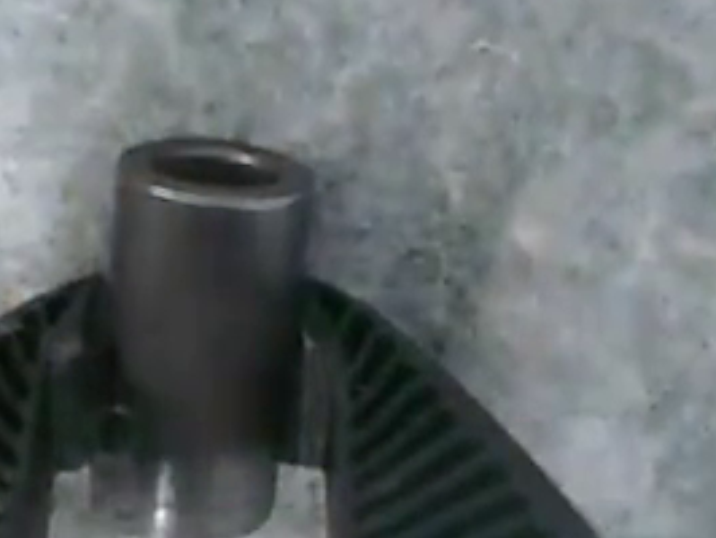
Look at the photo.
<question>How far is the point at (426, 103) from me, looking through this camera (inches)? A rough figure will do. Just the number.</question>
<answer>5</answer>
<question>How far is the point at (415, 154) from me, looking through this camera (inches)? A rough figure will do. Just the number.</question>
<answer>5</answer>
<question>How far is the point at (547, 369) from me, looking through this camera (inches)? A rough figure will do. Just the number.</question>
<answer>5</answer>
